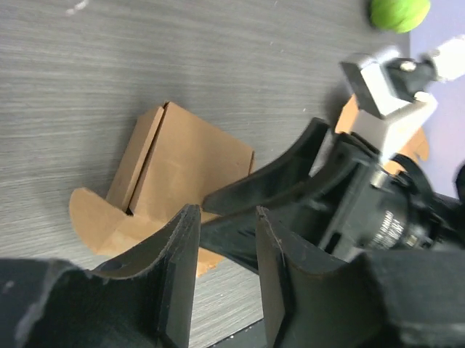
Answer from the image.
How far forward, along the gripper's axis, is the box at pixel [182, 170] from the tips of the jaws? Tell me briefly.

0.076 metres along the approach axis.

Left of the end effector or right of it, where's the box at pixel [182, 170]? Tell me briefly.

Pretty sure it's left.

